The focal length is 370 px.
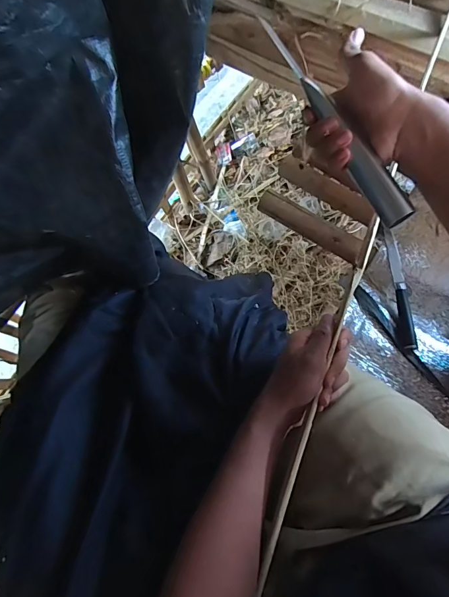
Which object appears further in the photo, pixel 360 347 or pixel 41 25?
pixel 360 347

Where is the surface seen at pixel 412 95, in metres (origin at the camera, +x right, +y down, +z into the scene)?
(0.167, -0.180, 0.325)

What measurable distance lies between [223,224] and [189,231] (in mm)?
112

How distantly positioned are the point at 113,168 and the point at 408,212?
0.35 metres

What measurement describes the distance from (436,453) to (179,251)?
93.7cm

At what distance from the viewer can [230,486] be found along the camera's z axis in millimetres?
366

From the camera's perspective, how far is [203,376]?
0.48m

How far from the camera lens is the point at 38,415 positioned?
18.50 inches

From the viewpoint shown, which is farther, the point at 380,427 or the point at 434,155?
the point at 380,427

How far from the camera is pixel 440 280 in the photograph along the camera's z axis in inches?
23.52

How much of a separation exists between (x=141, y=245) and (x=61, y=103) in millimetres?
200

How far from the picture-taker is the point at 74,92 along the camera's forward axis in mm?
426

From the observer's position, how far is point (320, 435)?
0.41 m

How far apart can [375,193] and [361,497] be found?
0.30m

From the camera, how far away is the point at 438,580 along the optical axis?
0.807 ft

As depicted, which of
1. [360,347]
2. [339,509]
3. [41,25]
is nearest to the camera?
[41,25]

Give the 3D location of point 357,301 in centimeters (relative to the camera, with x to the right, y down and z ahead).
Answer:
(21.5, 0.4, 59.3)

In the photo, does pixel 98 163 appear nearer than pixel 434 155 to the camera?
No

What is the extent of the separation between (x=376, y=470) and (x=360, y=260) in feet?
0.73

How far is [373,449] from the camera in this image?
0.39 m

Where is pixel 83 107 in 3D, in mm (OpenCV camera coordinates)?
(-166, -226, 433)

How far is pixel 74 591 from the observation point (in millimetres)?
367

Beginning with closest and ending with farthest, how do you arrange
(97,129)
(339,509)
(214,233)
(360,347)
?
(339,509), (97,129), (360,347), (214,233)
